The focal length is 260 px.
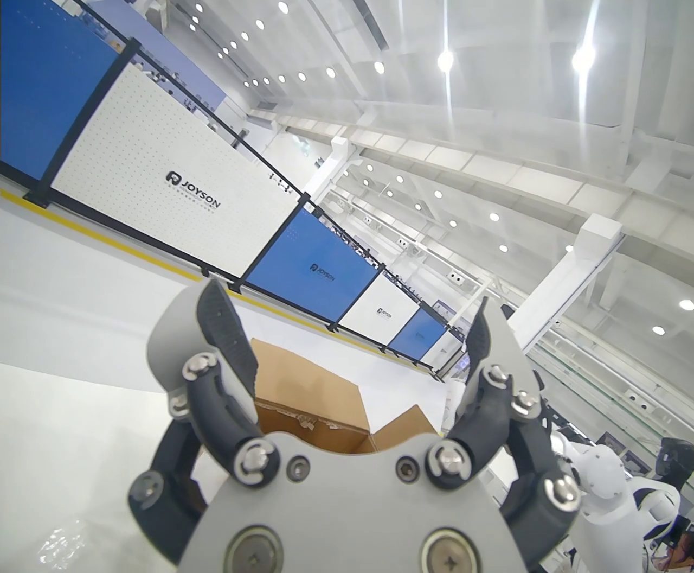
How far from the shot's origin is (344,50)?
28.920 ft

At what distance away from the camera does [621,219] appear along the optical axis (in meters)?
6.197

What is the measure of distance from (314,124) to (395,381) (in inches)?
478.64

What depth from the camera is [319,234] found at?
111.70 inches

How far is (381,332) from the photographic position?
14.668 feet

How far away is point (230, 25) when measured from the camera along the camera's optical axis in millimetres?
10695

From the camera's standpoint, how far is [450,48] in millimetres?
6986

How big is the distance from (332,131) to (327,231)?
10846 mm

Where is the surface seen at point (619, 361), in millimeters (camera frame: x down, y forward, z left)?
(2378, 7631, -8460)

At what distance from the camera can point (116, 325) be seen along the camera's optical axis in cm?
130.4

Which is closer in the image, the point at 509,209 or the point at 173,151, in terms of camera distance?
the point at 173,151

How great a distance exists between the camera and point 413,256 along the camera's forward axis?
37.203ft

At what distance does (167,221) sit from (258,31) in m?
13.599

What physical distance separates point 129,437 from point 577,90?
9.572 m

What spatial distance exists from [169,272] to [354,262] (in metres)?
1.985

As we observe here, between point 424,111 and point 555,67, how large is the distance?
4356mm

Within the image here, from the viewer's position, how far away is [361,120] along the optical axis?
36.031ft

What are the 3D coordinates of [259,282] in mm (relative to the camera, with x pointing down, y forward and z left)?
(-41, 2796, 1020)

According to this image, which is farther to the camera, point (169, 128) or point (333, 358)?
point (333, 358)

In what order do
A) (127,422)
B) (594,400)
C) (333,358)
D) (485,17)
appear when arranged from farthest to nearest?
(594,400), (485,17), (333,358), (127,422)

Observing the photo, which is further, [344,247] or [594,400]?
[594,400]

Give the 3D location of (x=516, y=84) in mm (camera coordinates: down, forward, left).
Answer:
(-5570, 6728, -4487)

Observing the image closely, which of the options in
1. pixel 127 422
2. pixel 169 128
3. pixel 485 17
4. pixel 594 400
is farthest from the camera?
pixel 594 400
